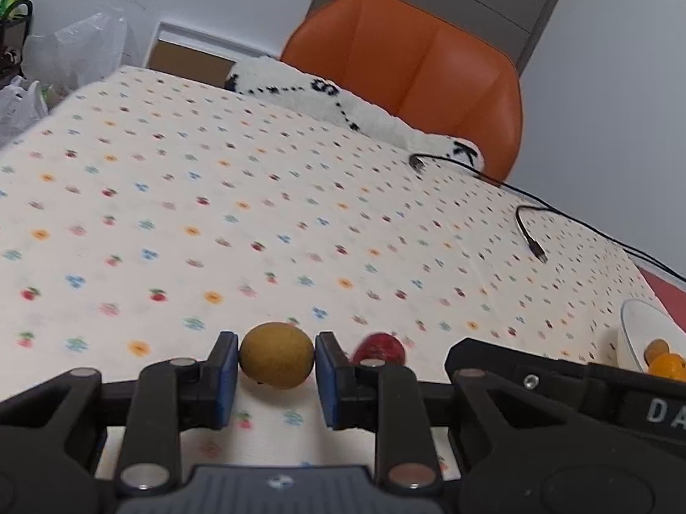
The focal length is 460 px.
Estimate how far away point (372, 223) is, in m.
0.320
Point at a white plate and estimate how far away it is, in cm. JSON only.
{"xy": [642, 322], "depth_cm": 30.2}
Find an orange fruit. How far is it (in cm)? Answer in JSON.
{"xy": [663, 366], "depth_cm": 25.3}
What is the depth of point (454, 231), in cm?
36.3
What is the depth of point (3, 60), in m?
1.303
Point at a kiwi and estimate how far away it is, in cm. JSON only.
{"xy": [275, 352], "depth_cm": 14.8}
